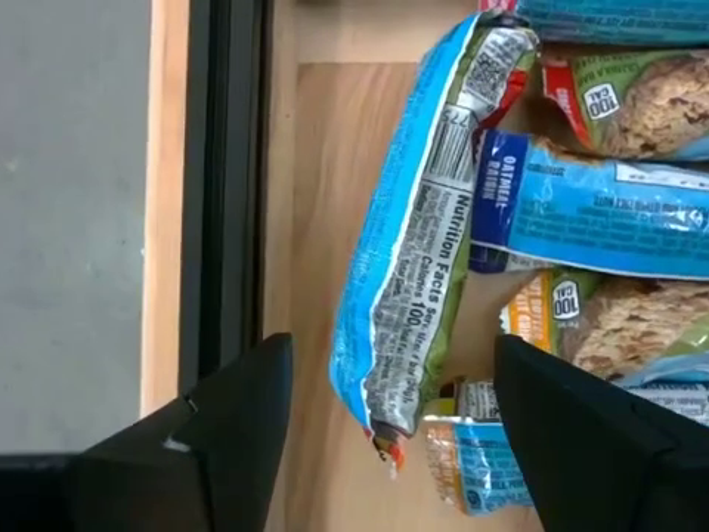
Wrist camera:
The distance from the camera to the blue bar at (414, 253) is 4.9 inches.
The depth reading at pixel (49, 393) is 41.9 inches.
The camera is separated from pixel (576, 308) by 5.0 inches.
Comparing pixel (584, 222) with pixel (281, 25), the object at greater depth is pixel (281, 25).
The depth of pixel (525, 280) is 5.6 inches.
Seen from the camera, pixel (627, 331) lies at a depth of 4.8 inches.
